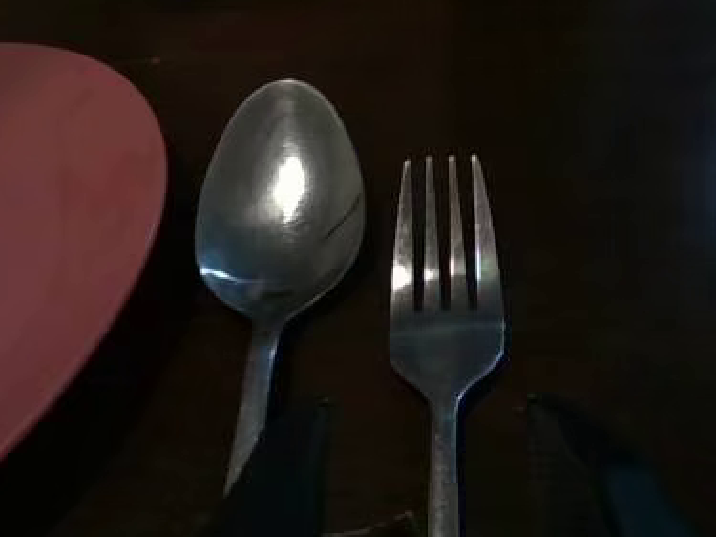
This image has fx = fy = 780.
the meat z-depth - Not in this picture
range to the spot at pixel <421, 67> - 22.5 cm
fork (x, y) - <447, 302>
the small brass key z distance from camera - Small brass key not found
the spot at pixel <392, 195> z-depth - 19.0 cm
